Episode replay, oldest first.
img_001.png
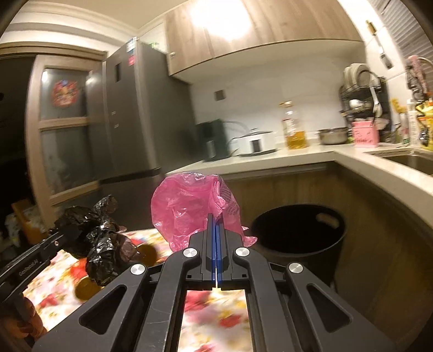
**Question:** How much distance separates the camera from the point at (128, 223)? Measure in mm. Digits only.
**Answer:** 1152

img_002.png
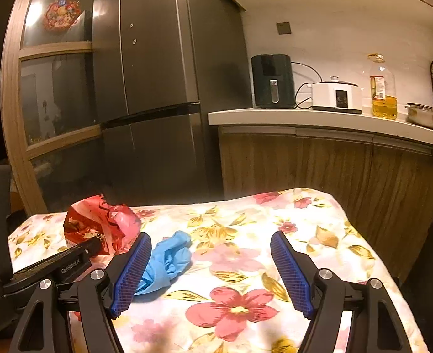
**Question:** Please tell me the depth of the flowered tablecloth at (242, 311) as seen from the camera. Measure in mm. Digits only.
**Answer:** 148

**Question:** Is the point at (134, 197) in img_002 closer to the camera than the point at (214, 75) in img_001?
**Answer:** yes

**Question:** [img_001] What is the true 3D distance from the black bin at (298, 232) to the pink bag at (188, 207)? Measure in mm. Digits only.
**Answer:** 394

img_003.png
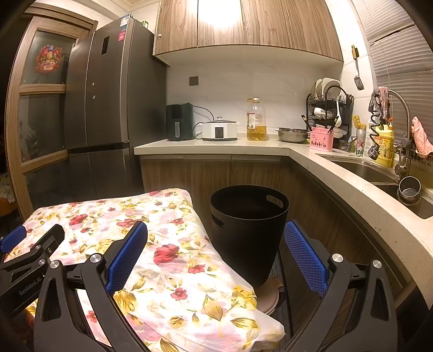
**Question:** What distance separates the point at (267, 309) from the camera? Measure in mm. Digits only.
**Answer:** 435

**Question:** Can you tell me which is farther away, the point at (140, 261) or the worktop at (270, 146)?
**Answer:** worktop at (270, 146)

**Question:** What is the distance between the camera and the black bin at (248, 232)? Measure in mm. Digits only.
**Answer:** 366

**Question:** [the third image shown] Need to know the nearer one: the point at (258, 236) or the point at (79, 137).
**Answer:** point at (258, 236)

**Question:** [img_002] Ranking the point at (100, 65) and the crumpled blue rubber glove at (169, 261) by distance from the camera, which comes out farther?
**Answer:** point at (100, 65)

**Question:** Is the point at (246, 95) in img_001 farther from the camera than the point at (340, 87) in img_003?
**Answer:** yes

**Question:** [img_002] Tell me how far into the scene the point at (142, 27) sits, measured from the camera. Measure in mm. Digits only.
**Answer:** 609

